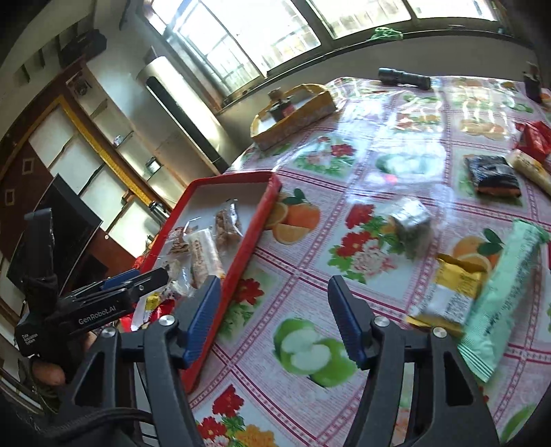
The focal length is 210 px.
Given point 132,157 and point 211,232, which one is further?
point 132,157

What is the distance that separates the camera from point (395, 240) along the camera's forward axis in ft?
0.592

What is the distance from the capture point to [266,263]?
24.2 cm

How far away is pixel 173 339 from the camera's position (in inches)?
2.71

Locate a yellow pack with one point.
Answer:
(451, 289)

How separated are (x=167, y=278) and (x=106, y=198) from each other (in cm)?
207.7

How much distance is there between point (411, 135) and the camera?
0.838 ft

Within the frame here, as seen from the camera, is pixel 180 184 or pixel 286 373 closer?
pixel 286 373

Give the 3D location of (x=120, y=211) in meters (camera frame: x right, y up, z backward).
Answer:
(-1.501, 0.145, -1.696)

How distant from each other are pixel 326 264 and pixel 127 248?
2.214 meters

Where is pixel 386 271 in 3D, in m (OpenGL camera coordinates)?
(0.102, -0.040, -0.167)

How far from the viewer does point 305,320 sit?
0.180 meters

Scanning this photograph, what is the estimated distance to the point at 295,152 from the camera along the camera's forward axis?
0.339 meters

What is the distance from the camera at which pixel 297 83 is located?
122.5 centimetres

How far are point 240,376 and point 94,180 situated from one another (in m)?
2.205

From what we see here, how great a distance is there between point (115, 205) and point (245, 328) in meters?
2.123

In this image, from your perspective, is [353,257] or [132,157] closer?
[353,257]

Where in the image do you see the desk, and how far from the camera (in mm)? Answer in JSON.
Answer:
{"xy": [310, 275], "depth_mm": 211}

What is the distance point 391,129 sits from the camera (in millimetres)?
288
